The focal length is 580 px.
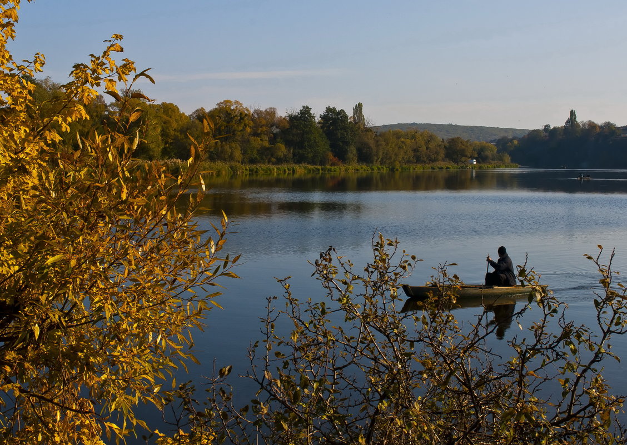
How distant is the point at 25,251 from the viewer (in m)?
3.28

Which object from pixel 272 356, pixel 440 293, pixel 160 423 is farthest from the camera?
pixel 272 356

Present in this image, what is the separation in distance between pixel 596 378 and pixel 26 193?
3833mm

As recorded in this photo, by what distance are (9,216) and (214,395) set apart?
1.91 m

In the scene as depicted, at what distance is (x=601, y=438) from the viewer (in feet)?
12.1

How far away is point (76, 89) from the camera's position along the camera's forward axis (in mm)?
3609

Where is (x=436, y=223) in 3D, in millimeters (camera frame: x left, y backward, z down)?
(-6488, -30359, 29)

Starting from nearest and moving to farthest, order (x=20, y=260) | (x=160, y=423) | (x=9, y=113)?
1. (x=20, y=260)
2. (x=9, y=113)
3. (x=160, y=423)

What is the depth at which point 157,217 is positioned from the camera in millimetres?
3609

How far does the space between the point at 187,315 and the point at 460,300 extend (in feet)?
38.1

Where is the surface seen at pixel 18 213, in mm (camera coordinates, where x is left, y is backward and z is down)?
(1760, -3439, -56)

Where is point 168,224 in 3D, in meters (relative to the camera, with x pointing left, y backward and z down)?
(0.90, -3.59, 0.01)

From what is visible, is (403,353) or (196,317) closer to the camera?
(196,317)

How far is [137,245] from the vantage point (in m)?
3.49

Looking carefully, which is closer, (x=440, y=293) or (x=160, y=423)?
(x=440, y=293)

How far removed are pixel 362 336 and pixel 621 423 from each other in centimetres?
534

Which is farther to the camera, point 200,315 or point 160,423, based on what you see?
point 160,423

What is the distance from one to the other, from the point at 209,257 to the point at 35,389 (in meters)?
1.53

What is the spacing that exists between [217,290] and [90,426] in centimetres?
1205

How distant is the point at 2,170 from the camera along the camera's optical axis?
11.2ft

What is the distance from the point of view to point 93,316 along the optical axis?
325 cm

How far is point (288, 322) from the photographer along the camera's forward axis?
12.4m

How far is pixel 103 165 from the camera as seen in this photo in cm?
336
